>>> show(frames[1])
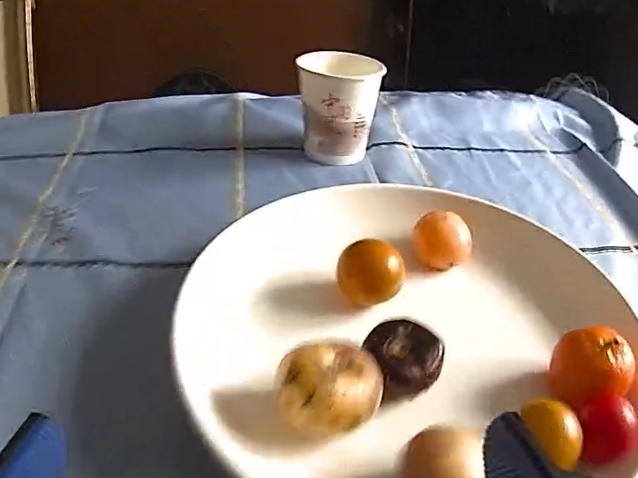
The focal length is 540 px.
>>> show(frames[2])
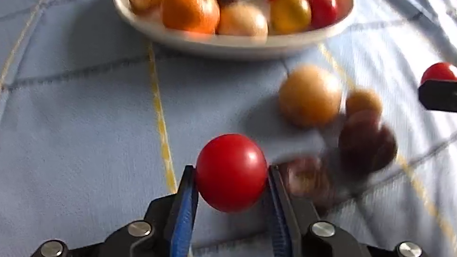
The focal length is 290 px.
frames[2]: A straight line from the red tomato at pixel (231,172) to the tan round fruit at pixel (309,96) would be 10 centimeters long.
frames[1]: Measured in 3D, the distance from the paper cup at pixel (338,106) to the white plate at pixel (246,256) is 18 centimeters.
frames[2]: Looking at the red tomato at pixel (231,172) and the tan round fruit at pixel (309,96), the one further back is the tan round fruit.
